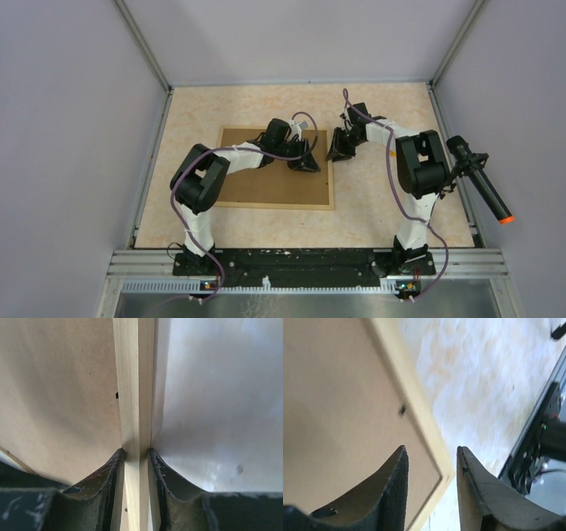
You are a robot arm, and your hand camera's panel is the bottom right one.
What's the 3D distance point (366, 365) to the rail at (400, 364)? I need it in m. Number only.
0.030

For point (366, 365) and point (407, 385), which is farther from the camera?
point (407, 385)

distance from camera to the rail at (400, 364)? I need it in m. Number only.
0.208

